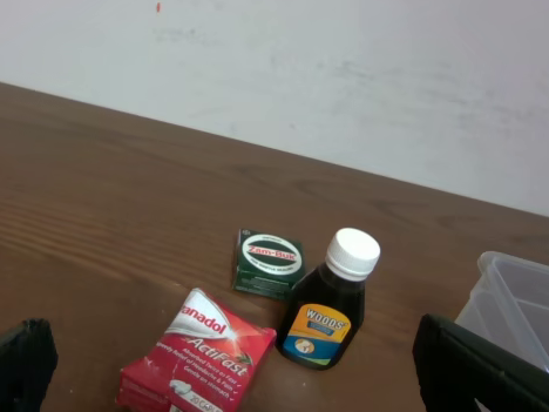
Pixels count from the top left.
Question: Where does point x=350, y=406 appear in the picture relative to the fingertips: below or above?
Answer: below

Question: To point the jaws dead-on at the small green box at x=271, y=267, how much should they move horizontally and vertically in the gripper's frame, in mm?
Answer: right: 41 mm, down: 127 mm

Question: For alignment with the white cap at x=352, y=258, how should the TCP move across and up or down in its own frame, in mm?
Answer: right: 77 mm, down: 60 mm

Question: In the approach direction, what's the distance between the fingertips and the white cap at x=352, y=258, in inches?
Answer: 4.8 in

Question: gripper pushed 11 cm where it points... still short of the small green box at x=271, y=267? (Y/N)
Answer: Y

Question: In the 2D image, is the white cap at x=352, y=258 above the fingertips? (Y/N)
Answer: Y

